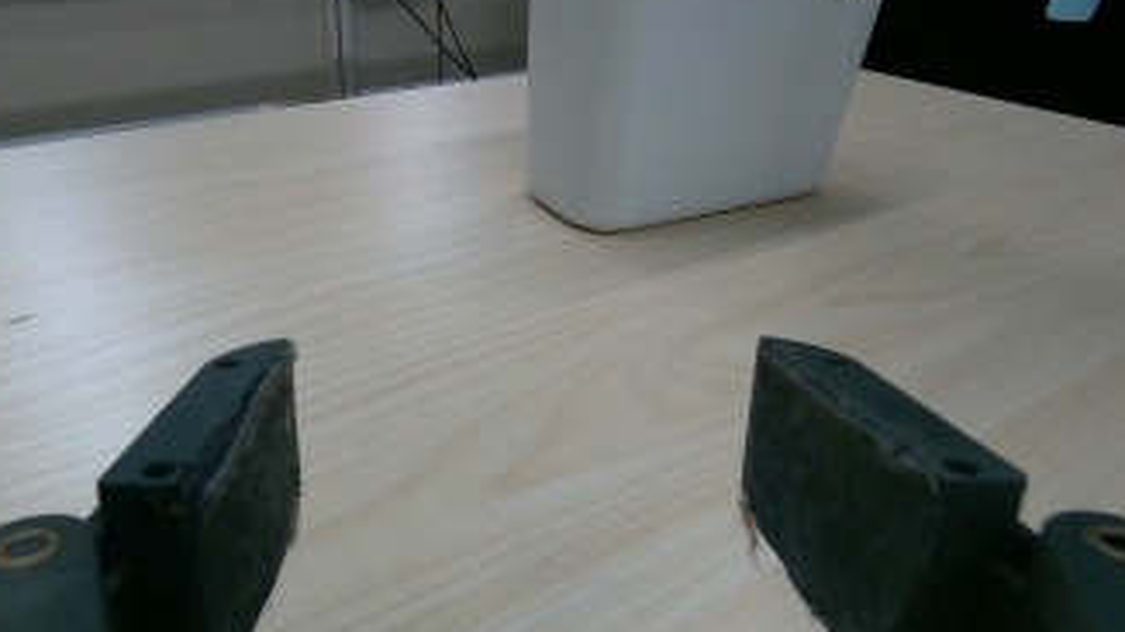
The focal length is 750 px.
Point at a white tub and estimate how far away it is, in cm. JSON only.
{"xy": [691, 77], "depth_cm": 28.7}
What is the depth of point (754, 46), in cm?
29.2
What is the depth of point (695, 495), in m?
0.190
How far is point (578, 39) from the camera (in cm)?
28.3
